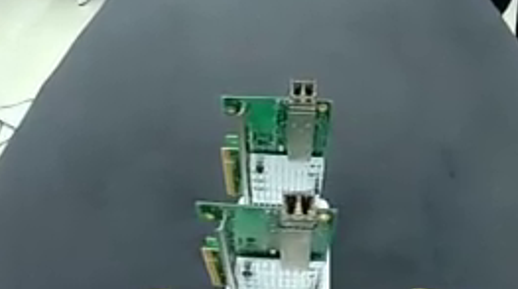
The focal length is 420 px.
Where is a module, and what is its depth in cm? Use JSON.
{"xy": [274, 158], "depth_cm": 26.8}
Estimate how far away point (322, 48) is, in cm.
53.0
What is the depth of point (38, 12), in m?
2.169
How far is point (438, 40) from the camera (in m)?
0.555
